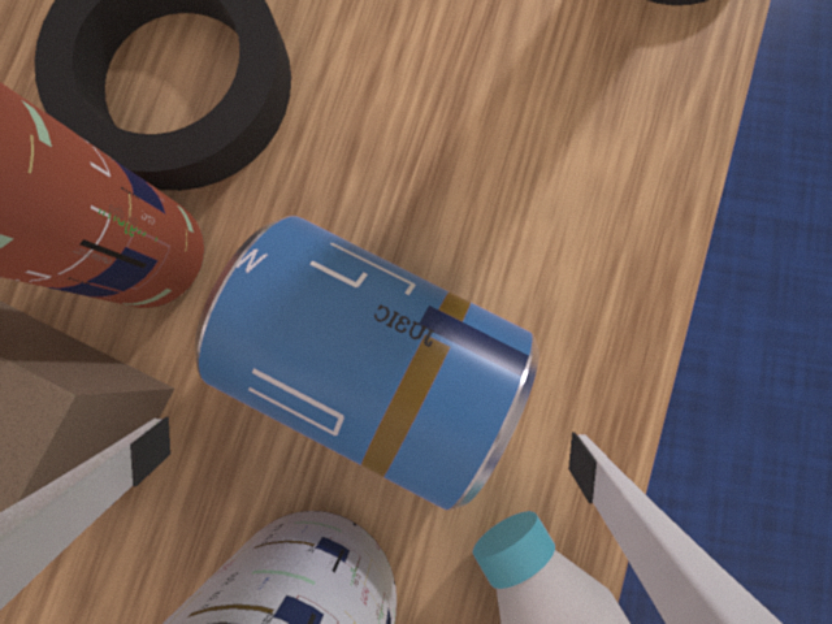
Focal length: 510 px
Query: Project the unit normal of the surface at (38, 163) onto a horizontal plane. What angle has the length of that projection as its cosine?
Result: about 0 deg
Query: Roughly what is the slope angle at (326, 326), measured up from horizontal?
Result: about 6 deg
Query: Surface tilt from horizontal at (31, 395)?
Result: about 0 deg
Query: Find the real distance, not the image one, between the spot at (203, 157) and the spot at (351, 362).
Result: about 12.7 centimeters
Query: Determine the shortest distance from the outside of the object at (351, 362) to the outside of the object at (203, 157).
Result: about 5.2 centimeters
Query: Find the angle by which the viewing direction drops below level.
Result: about 83 deg
